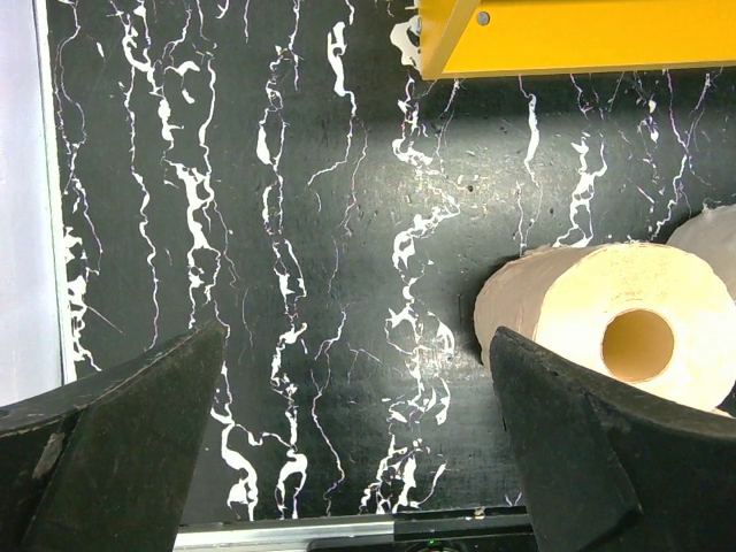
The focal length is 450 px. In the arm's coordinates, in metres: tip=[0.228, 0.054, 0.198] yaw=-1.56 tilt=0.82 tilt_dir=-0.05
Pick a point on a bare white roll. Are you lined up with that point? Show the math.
Bare white roll: at (706, 236)
Going straight down, the gripper lands at: (344, 292)
Error right in the picture ≈ 0.250 m
Error up in the picture ≈ 0.040 m
Picture right, in the arm's axes = (cos(yaw), sin(yaw)) = (cos(-1.56), sin(-1.56)) = (0.011, -1.000)
Picture up, in the arm's axes = (-sin(yaw), cos(yaw)) = (1.000, 0.011)
Move = error right × picture right + error up × picture up = 0.250 × (0.011, -1.000) + 0.040 × (1.000, 0.011) = (0.043, -0.250) m
Goal = tip + move = (0.228, 0.054) + (0.043, -0.250) = (0.271, -0.196) m
Distance to move = √(0.043² + (-0.250)²) = 0.254 m
Lined up (within 0.02 m)? 0.254 ≥ 0.02, so no
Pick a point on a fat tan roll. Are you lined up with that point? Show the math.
Fat tan roll: at (639, 313)
Going straight down, the gripper lands at: (344, 292)
Error right in the picture ≈ 0.160 m
Error up in the picture ≈ -0.005 m
Picture right, in the arm's axes = (cos(yaw), sin(yaw)) = (cos(-1.56), sin(-1.56)) = (0.011, -1.000)
Picture up, in the arm's axes = (-sin(yaw), cos(yaw)) = (1.000, 0.011)
Move = error right × picture right + error up × picture up = 0.160 × (0.011, -1.000) + (-0.005) × (1.000, 0.011) = (-0.003, -0.160) m
Goal = tip + move = (0.228, 0.054) + (-0.003, -0.160) = (0.225, -0.106) m
Distance to move = √((-0.003)² + (-0.160)²) = 0.160 m
Lined up (within 0.02 m)? 0.160 ≥ 0.02, so no
